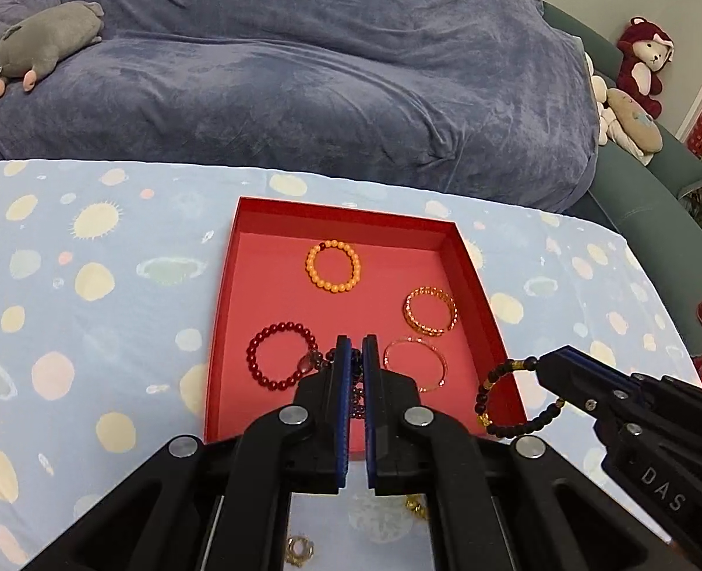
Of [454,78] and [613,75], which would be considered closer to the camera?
[454,78]

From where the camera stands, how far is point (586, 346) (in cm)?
38.8

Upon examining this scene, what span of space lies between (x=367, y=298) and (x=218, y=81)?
2.324ft

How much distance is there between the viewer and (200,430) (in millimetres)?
243

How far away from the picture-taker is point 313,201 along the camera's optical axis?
44.3 cm

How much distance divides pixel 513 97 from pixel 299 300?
110.3 centimetres

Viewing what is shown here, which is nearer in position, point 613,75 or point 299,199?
point 299,199

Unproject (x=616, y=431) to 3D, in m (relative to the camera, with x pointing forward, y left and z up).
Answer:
(0.093, -0.092, -0.054)

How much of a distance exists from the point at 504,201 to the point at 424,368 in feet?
3.02

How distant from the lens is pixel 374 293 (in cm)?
36.8

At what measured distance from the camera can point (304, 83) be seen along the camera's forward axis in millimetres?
788

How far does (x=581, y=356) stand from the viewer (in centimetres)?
15.0

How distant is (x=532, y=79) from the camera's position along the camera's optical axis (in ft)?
3.37

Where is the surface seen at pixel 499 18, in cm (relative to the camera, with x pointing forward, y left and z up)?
(104.2, -59.5, 104.5)

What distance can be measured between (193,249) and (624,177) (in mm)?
1412

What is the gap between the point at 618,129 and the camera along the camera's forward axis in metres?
1.31

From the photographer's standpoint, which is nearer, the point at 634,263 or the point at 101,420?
the point at 101,420

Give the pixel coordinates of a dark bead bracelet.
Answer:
(502, 398)
